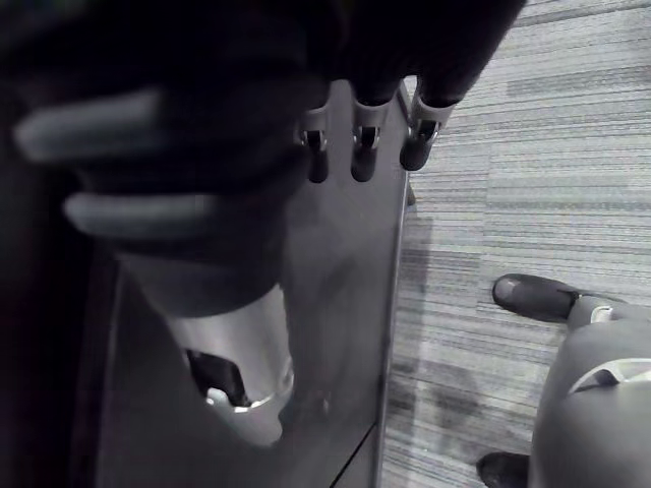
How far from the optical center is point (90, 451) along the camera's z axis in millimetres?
72

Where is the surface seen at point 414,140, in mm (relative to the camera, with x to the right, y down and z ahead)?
(45, -53, 140)

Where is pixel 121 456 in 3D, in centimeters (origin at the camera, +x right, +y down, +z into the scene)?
(-5.2, 5.4, 8.1)

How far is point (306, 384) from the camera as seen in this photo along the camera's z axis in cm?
18.2

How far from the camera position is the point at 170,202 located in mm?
52

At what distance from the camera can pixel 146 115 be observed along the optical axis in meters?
0.045

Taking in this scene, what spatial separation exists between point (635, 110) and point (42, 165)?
2.438 feet

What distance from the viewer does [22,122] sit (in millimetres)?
46

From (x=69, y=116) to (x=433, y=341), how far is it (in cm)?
63.0

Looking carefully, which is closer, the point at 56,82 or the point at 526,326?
the point at 56,82

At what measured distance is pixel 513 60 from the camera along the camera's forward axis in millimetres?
570

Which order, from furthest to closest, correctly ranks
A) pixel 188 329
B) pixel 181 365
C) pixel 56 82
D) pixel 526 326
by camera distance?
pixel 526 326 → pixel 181 365 → pixel 188 329 → pixel 56 82

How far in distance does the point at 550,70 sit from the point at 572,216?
267mm

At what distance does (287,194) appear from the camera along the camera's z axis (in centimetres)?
6.5

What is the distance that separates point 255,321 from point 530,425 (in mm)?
628

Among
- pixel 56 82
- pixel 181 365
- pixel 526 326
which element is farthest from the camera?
pixel 526 326

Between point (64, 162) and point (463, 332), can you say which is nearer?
point (64, 162)

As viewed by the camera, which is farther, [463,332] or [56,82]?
[463,332]

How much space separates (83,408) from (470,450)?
64.8 centimetres

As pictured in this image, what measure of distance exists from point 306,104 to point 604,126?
2.218 ft

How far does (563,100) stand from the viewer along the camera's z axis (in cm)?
52.7

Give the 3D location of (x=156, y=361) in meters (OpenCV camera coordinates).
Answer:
(-0.046, 0.030, 0.088)

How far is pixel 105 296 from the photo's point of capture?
2.90 inches
